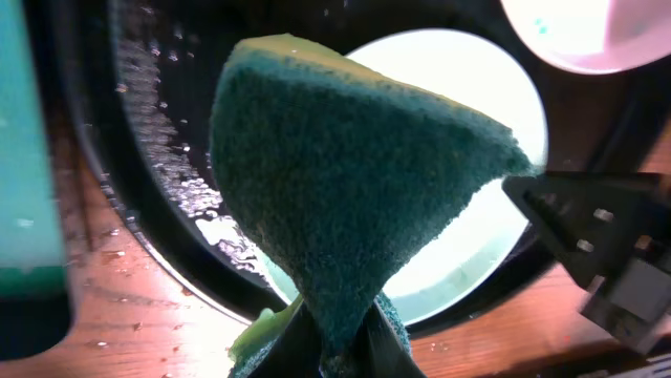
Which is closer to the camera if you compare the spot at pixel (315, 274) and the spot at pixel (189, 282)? spot at pixel (315, 274)
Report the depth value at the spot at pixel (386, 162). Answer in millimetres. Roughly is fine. 67
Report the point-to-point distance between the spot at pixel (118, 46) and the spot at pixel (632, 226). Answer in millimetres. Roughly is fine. 253
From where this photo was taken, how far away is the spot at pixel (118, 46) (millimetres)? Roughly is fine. 137
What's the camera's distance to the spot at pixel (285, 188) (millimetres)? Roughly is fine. 70
